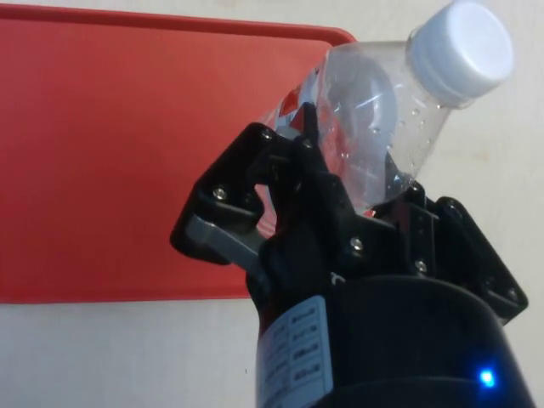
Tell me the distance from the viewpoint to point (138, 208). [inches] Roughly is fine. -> 19 inches
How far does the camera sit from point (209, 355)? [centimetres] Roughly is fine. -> 53 centimetres
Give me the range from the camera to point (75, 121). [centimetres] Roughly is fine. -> 47 centimetres
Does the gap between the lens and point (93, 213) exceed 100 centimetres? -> no
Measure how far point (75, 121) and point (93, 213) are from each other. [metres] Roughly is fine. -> 0.09 metres
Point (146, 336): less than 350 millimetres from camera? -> no
